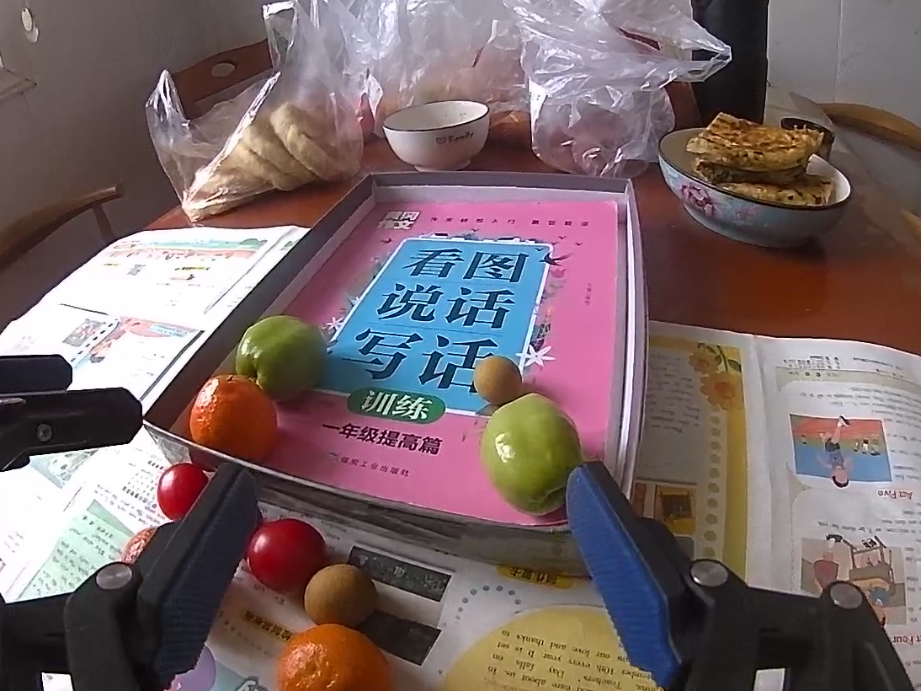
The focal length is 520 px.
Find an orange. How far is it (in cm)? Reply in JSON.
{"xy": [334, 677], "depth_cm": 13.6}
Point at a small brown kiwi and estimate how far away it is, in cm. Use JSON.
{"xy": [497, 380], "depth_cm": 24.1}
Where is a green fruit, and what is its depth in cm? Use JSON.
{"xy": [530, 441], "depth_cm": 18.3}
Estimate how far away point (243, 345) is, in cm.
25.8
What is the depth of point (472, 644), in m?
0.17
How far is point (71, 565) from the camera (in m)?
0.21
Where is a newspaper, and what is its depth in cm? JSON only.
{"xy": [806, 463], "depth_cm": 19.5}
